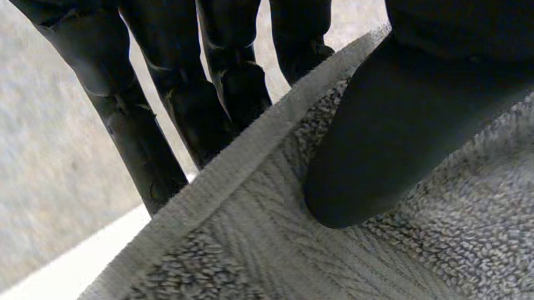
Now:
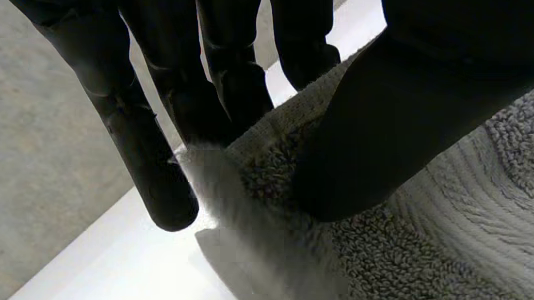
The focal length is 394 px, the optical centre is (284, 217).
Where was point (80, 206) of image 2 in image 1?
[28, 251]
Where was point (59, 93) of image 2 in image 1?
[26, 129]
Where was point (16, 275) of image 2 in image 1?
out of view
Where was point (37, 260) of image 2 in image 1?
out of view
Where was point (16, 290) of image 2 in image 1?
out of view
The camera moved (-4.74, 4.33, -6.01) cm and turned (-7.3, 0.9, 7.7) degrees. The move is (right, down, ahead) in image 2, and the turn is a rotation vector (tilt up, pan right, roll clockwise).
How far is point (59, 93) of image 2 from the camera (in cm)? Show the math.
In image 1: (26, 129)
Lens distortion: small
Without the rotation = (26, 129) rotated by (7.3, -0.9, -7.7) degrees = (-5, 111)
Parallax in x = -5 - 59 = -64 px
Pixels from centre = -5 - 284 = -289 px
Depth = (focal length · move right - pixels from centre · move ahead) / parallax = (394 · (-4.74) - (-289) · (-6.01)) / (-64) = (-1867.56 - 1736.89) / (-64) = -3604.45 / (-64) = 56.3 cm
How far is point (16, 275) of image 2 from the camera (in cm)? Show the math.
In image 1: out of view, so can't triangulate
Depth by eye ≈ 58.5 cm
